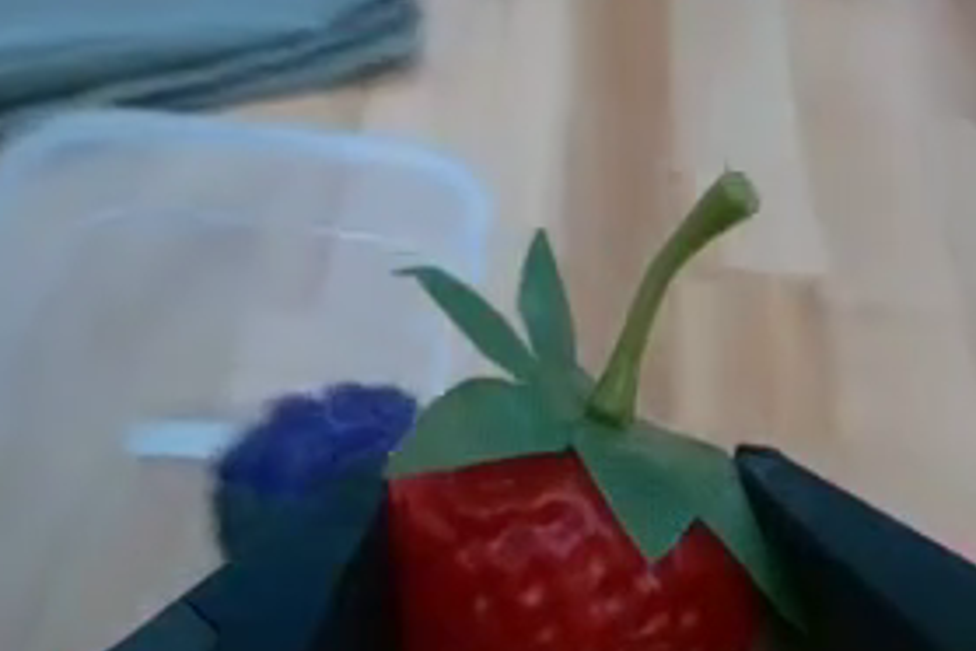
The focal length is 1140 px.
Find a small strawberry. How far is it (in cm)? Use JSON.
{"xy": [578, 558], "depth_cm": 8.8}
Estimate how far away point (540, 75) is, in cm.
42.4
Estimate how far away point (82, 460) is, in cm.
31.2
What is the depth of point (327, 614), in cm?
7.2
